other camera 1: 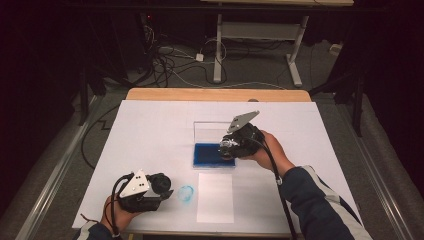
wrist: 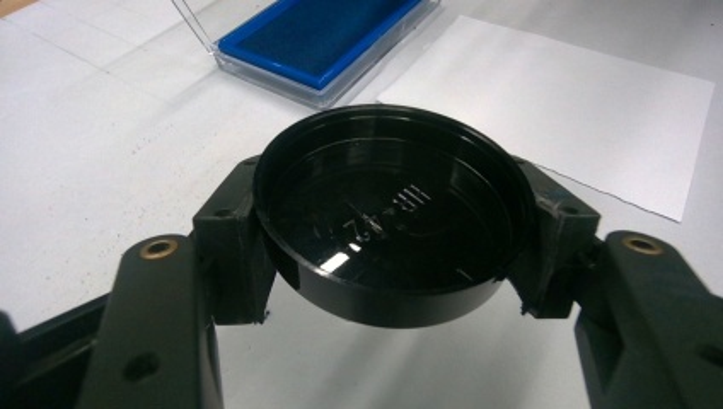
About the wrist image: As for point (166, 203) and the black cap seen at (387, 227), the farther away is point (166, 203).
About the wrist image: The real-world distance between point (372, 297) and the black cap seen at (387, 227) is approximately three centimetres.
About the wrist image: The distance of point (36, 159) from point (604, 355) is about twenty-six centimetres.
